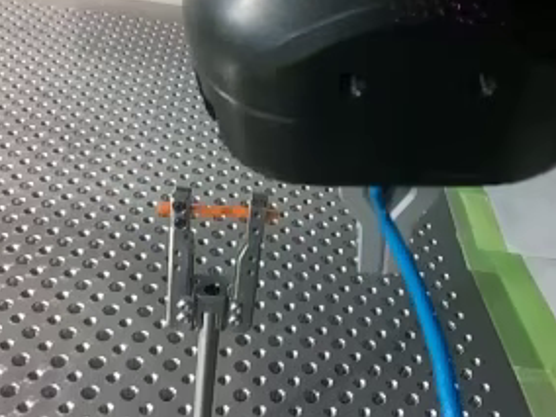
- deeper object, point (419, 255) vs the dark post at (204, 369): point (419, 255)
